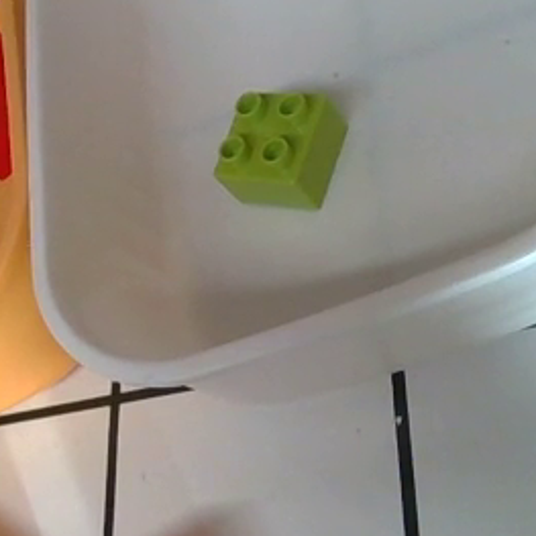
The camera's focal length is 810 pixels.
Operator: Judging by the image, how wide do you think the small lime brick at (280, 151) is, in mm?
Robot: Somewhere near 37mm.
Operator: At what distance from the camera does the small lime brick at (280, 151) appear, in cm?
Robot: It's 25.0cm away.
